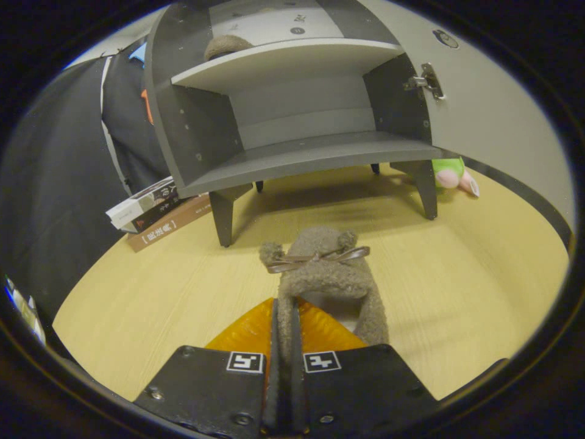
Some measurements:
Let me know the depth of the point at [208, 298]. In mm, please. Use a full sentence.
The camera sees the point at [208, 298] at a depth of 212 mm.
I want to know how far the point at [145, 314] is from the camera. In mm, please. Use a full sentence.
Along the camera's viewing axis, the point at [145, 314] is 188 mm out.
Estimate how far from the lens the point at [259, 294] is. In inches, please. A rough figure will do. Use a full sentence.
Looking through the camera, the point at [259, 294] is about 8 in away.
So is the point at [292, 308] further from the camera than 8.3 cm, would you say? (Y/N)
Y.
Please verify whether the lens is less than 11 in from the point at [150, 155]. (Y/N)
N.
